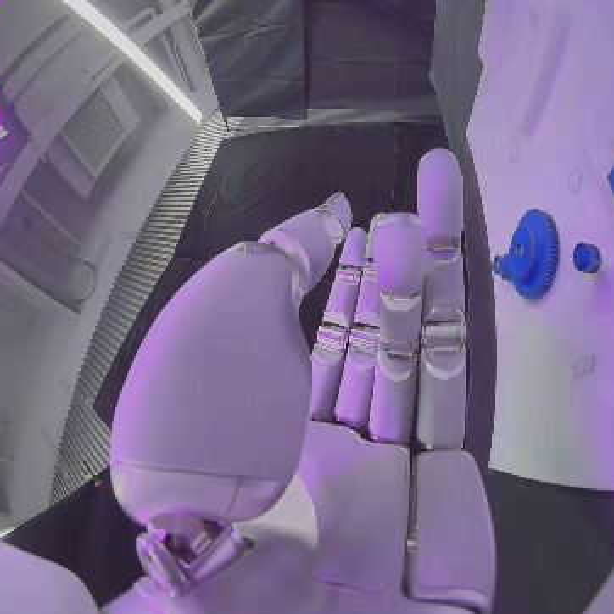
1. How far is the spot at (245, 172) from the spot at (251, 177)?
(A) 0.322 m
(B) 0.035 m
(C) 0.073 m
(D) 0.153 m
C
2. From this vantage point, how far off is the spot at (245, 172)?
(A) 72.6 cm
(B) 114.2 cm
B
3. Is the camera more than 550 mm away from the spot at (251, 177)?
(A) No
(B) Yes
B
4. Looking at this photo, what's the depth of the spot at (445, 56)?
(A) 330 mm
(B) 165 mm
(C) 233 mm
A
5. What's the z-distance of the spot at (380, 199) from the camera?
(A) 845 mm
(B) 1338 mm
A
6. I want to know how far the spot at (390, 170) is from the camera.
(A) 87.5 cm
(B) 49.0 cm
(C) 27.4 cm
A
